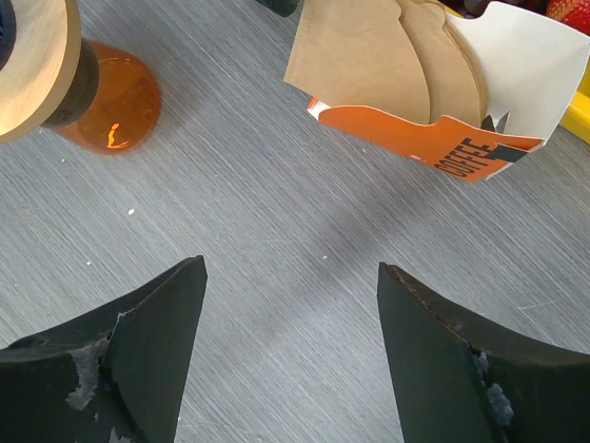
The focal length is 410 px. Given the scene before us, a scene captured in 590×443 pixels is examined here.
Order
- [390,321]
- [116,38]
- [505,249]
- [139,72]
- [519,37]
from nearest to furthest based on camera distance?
[390,321]
[519,37]
[505,249]
[139,72]
[116,38]

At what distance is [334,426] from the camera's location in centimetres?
33.9

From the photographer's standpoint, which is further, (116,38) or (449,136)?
(116,38)

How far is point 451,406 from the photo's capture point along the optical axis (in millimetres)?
80

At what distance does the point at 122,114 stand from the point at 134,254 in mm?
120

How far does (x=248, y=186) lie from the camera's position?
345 mm

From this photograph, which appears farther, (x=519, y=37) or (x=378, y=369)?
(x=378, y=369)

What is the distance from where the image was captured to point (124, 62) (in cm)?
32.6

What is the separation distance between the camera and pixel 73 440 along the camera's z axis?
2.63 inches

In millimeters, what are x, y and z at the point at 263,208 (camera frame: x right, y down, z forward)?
(-26, -11, 344)

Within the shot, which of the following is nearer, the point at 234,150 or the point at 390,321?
the point at 390,321

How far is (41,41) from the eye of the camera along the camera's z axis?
21.5cm

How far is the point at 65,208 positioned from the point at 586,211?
431 millimetres

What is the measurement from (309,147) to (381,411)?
223 mm

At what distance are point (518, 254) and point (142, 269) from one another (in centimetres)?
31.0

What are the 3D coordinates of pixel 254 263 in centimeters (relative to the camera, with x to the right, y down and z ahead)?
(-3.4, 3.5, 34.6)

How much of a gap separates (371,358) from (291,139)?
0.19 m

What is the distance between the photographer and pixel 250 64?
0.34 metres

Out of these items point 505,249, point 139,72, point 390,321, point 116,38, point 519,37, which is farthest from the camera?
point 116,38

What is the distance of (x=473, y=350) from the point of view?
72 mm

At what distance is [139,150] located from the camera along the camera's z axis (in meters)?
0.36

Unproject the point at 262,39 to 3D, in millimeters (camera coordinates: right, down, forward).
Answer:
(-27, -150, 340)

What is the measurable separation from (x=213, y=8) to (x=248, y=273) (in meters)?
0.23
